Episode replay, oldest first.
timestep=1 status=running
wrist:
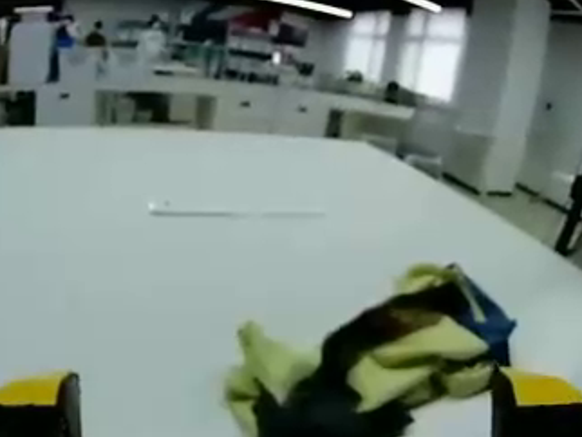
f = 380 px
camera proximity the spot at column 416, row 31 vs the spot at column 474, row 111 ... the spot at column 474, row 111
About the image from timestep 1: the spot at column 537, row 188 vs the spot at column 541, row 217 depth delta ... 0.61 meters
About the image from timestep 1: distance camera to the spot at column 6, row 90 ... 1.77 meters
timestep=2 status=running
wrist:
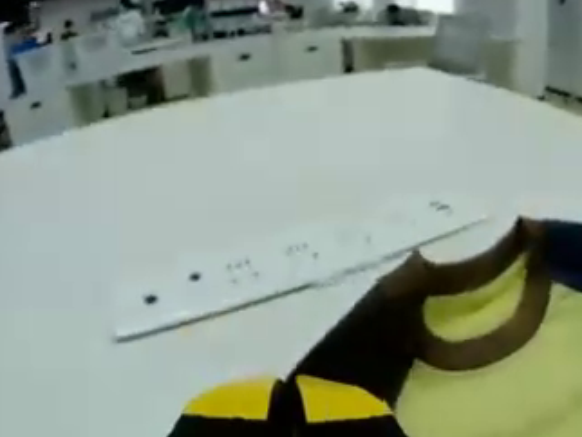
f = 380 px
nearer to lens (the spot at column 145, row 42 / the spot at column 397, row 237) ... the spot at column 397, row 237
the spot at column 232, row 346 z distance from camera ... 0.19 meters
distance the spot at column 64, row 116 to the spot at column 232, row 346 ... 1.96 meters
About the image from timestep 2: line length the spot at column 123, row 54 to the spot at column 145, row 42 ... 3.39 meters
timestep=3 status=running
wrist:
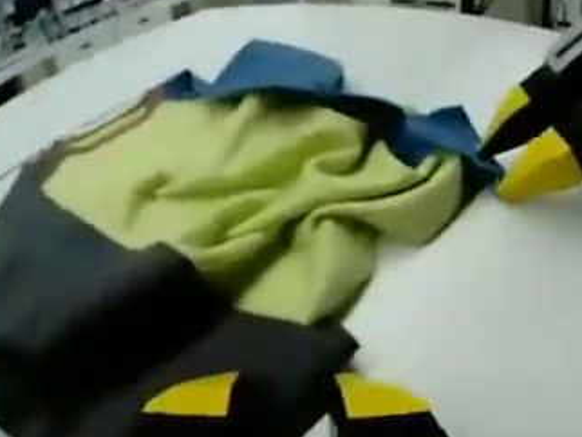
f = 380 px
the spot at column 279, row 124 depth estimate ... 0.21 meters
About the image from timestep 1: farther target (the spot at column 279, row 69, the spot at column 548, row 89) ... the spot at column 279, row 69
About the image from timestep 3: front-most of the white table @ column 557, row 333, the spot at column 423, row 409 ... the spot at column 423, row 409
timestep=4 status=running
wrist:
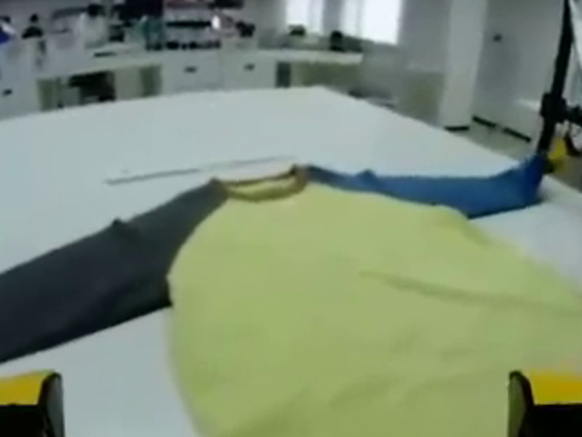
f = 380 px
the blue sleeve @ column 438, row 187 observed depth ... 0.51 meters
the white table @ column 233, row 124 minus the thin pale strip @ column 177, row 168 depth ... 0.23 meters
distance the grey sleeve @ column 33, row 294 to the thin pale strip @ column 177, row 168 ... 0.30 meters
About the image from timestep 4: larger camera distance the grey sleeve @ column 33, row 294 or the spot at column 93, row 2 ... the spot at column 93, row 2
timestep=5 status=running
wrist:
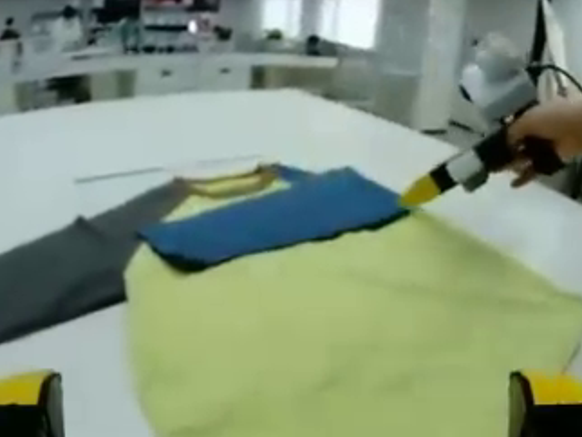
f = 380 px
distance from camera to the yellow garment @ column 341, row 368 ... 0.23 meters
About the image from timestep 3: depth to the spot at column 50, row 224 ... 0.22 meters
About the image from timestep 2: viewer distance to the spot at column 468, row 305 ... 0.19 meters
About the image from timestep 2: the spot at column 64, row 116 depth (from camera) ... 1.67 meters
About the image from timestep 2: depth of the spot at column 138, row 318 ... 0.21 meters
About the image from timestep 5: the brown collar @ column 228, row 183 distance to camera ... 0.47 meters
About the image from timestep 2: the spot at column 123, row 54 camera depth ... 1.81 meters
